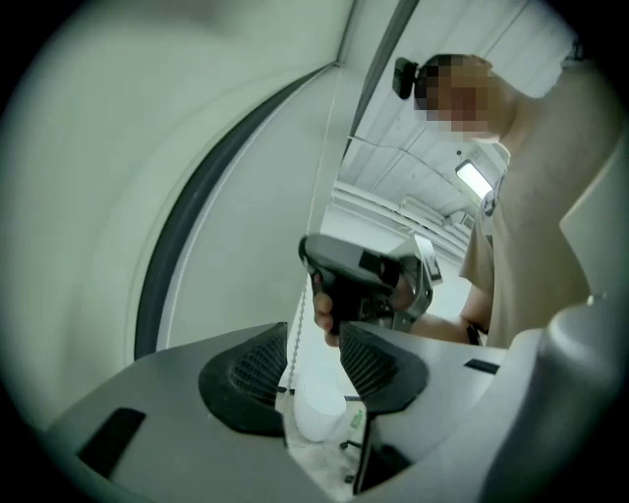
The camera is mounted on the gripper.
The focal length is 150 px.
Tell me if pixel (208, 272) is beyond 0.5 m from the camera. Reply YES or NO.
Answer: NO.
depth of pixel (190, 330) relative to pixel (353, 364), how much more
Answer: 0.119 m.
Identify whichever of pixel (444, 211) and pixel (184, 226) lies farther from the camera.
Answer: Pixel (444, 211).
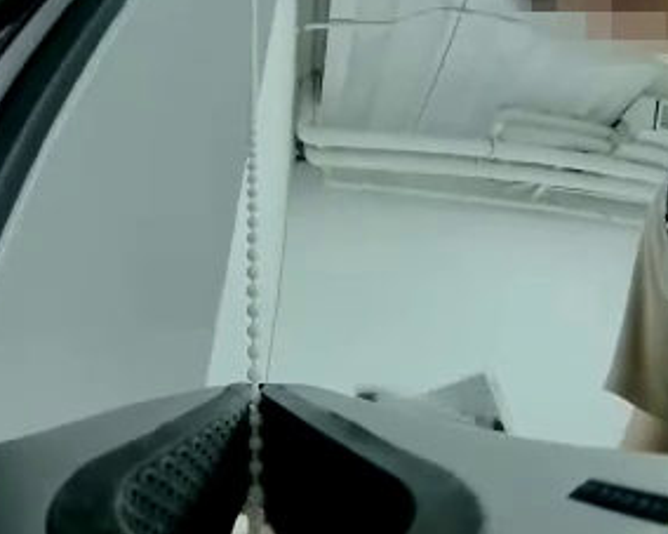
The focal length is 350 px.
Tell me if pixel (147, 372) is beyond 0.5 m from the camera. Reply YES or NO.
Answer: NO.
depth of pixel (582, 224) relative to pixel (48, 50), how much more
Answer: 2.004 m.
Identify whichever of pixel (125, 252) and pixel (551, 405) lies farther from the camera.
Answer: Pixel (551, 405).
